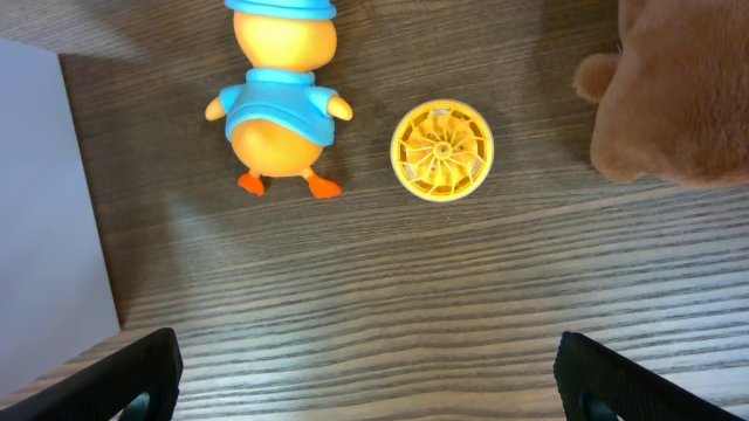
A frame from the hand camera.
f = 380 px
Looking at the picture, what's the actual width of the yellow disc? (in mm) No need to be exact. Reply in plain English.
Close to 51 mm.
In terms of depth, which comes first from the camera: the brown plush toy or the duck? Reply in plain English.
The brown plush toy is in front.
